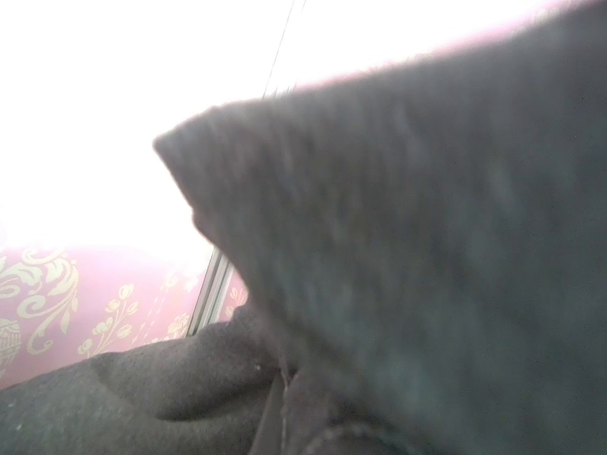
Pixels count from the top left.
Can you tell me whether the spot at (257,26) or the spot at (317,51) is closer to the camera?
spot at (257,26)
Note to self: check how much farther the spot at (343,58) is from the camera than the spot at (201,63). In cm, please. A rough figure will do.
9
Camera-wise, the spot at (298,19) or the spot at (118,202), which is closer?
spot at (118,202)
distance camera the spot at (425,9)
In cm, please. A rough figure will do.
38
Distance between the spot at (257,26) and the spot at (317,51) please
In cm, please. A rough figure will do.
11
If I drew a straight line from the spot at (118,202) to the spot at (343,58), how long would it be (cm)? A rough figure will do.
38
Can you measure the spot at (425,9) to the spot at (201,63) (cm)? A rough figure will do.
32
